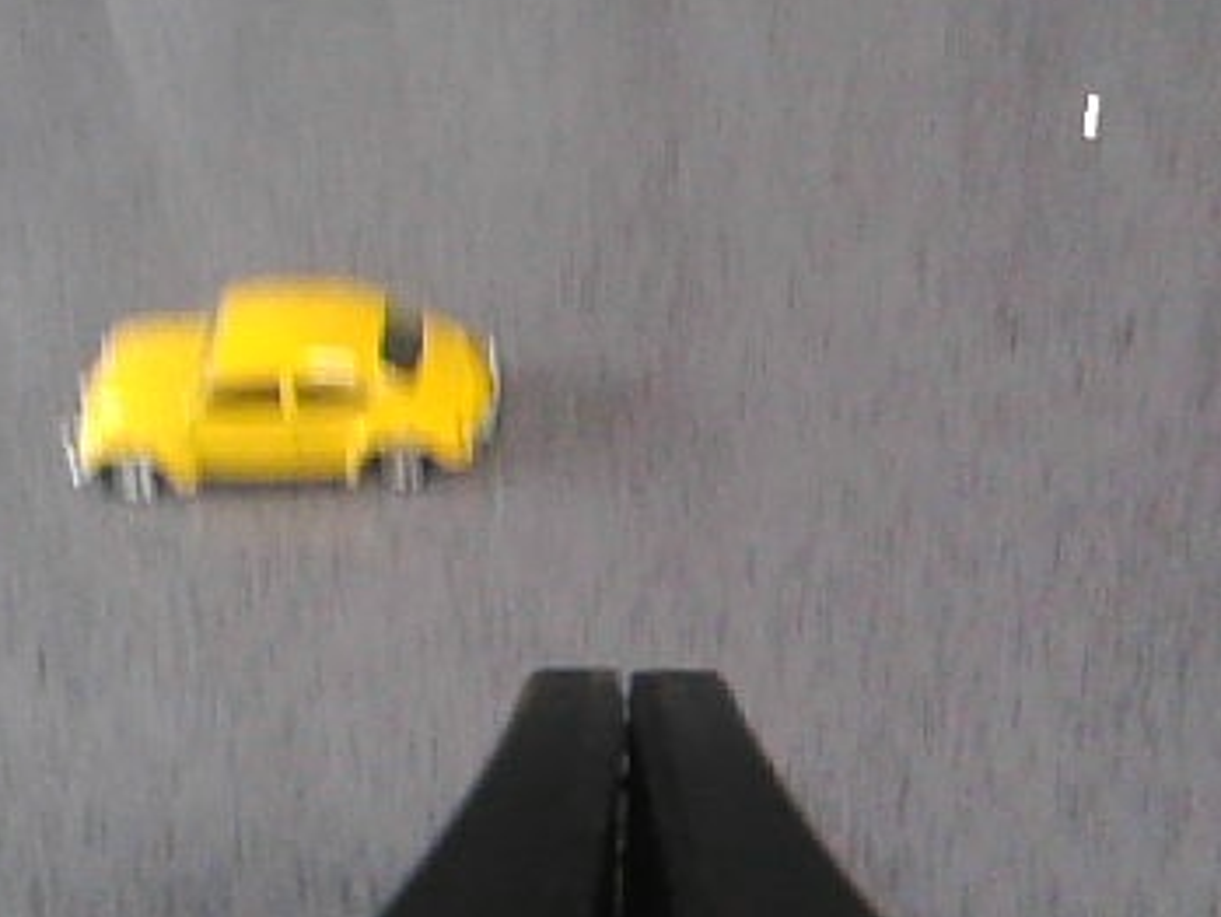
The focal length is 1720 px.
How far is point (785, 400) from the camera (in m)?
0.460
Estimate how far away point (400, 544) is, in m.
0.429
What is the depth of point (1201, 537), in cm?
42.0
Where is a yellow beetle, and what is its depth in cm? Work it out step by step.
Position in the image: (309, 376)
Edges: (83, 395), (499, 378)
Size in the image = √((499 − 83)² + (395 − 378)²) = 416 px
Real size ≈ 10.6 cm
Distance from the camera = focal length × real size / size in the image = 1720 × 10.6 / 416 = 43.8 cm
